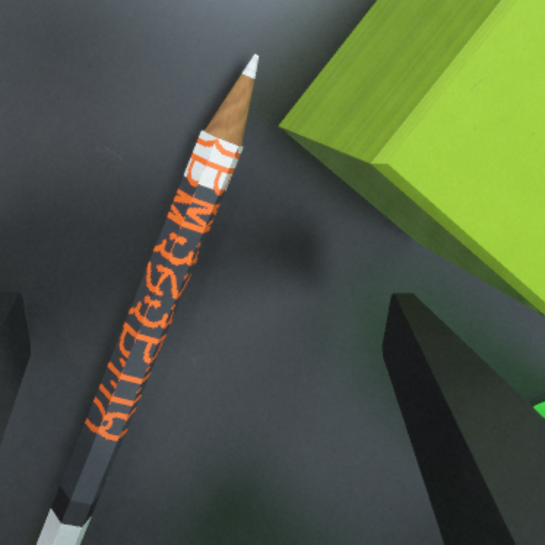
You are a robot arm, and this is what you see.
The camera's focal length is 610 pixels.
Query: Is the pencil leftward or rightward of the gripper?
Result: left
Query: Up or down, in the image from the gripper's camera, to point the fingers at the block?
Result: up
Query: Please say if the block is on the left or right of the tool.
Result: right
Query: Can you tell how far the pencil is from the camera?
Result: 0.123 m
